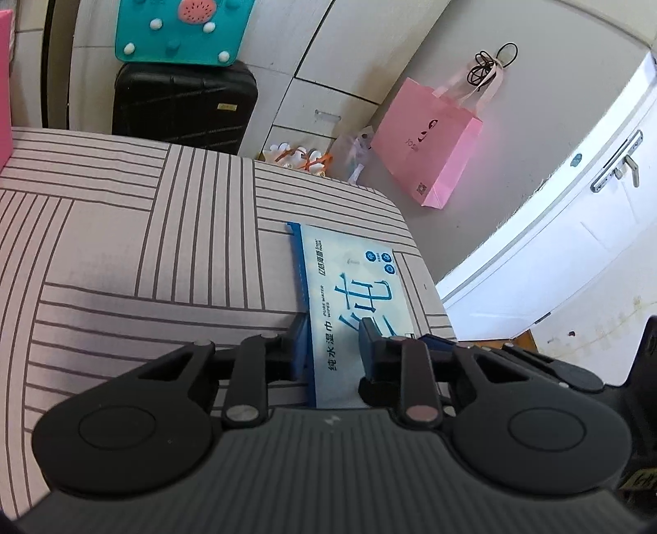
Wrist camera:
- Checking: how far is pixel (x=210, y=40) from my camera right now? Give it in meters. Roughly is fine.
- About 0.51 meters.
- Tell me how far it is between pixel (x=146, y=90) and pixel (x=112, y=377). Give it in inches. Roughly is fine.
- The distance is about 25 inches.
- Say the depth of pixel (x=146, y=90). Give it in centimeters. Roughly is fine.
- Roughly 50 centimeters from the viewpoint.
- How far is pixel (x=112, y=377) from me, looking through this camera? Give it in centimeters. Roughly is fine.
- Roughly 10 centimeters.
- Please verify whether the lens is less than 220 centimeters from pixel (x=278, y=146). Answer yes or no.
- yes
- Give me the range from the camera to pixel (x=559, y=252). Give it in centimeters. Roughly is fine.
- Around 74 centimeters.
